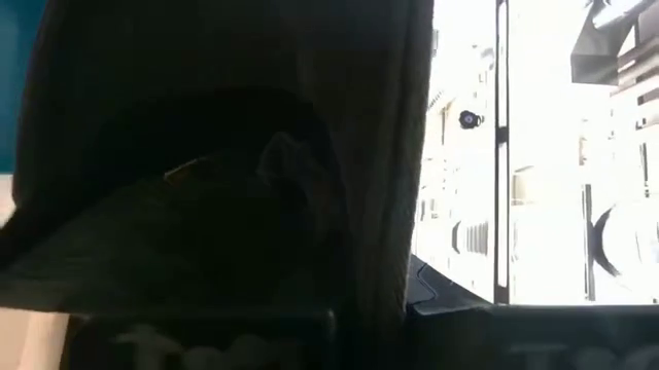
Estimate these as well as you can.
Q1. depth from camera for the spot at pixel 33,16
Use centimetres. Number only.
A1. 32.3

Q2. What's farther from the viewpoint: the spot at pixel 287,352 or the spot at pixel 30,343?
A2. spot at pixel 30,343

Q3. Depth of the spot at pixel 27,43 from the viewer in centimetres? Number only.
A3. 31.7

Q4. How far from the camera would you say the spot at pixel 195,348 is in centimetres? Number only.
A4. 3.5

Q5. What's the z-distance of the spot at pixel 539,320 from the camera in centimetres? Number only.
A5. 3.5

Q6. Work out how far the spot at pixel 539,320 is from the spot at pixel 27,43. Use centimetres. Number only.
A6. 44.4

